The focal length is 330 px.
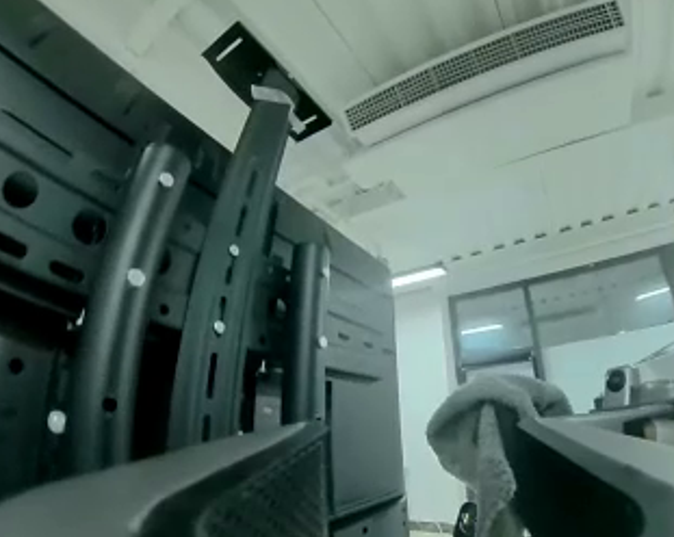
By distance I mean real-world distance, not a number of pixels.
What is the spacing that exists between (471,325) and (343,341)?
3.627m

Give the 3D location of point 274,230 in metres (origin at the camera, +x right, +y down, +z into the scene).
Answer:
(-0.110, -0.065, 0.580)

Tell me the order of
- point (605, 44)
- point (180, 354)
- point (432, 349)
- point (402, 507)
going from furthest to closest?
point (432, 349) > point (605, 44) > point (402, 507) > point (180, 354)

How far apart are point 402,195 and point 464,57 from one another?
123.1 cm

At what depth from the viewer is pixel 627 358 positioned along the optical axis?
97.44 inches

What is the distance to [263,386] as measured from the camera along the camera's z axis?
41.6 centimetres

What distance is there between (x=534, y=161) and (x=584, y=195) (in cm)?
112.6

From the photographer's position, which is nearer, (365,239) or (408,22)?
(408,22)

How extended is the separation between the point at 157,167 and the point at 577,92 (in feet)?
5.684

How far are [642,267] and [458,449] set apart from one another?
415.7 cm

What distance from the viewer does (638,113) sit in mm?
1359

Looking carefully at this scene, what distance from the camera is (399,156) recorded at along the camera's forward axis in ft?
5.822

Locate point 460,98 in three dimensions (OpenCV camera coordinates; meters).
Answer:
(0.560, -0.832, 1.387)

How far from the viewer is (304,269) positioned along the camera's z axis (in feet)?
1.416

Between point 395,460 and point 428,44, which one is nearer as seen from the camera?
point 395,460

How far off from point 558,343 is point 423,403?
1.698 meters

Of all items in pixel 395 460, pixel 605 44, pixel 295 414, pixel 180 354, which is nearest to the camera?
pixel 180 354

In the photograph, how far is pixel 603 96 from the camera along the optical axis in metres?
1.145

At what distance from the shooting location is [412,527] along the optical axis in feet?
9.645

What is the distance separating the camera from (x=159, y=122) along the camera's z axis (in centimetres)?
44.9

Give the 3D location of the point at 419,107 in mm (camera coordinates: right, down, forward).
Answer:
(369, -787, 1449)

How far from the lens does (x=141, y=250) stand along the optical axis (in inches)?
10.21

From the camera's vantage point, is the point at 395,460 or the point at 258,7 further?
the point at 258,7
